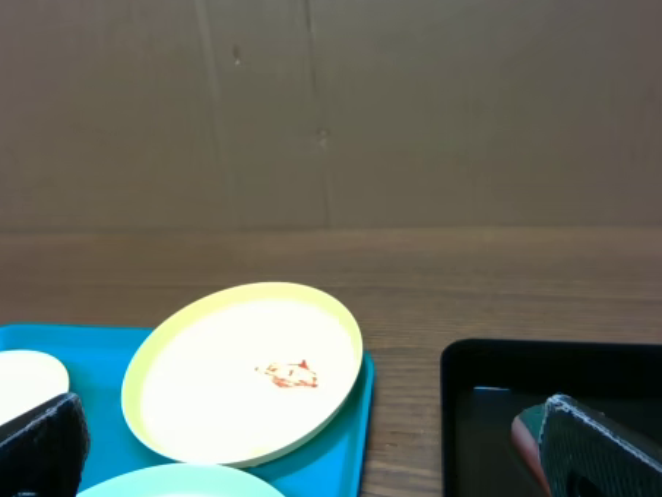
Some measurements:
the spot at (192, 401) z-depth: 35.8 centimetres.
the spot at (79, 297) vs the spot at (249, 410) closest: The spot at (249, 410).
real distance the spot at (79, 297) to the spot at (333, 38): 42.9 centimetres.
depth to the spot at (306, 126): 60.8 centimetres.
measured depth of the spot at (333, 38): 55.6 centimetres.
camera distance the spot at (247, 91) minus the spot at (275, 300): 16.6 centimetres.
